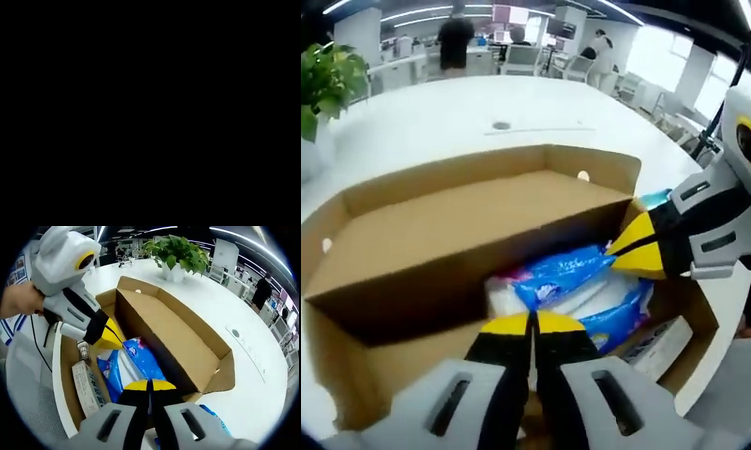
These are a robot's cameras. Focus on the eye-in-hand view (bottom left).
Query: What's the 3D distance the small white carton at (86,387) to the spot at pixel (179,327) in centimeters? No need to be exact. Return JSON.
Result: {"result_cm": 21}
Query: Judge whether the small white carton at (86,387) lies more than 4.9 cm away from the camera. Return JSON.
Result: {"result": true}
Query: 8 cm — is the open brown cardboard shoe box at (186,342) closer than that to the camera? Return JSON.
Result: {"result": false}
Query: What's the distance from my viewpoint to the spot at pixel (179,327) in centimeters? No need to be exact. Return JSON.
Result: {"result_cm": 21}
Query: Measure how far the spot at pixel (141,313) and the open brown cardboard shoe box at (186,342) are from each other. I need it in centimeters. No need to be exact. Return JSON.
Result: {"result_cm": 10}
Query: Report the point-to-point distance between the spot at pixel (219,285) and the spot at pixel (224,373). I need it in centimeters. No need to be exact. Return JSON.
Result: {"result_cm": 89}
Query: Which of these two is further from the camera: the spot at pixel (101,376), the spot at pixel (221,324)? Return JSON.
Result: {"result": "spot at pixel (221,324)"}
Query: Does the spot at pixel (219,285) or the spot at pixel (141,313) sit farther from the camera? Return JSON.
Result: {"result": "spot at pixel (219,285)"}
